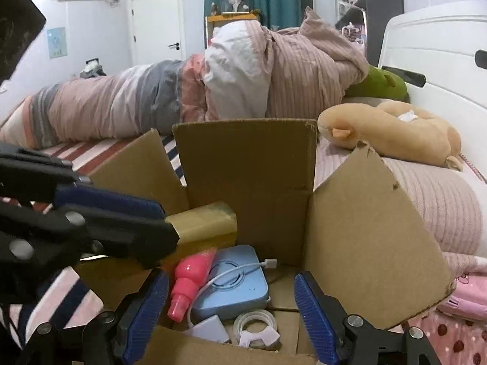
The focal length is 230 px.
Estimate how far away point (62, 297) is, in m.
0.236
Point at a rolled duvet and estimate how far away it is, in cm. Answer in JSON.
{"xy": [192, 88], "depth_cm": 56.2}
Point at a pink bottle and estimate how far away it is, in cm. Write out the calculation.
Position in the image: (192, 277)
Edges: (174, 278), (201, 288)
Apparent span = √((201 - 174)² + (288 - 278)²) = 29 px
True span ≈ 2.7 cm
Depth = focal length · true span / apparent span = 230 · 2.7 / 29 = 21.4 cm
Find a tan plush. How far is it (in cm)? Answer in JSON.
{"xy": [393, 132], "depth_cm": 30.5}
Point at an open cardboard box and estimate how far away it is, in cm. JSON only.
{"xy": [370, 222], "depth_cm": 11.5}
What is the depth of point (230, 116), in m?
0.576
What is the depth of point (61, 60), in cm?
166.5
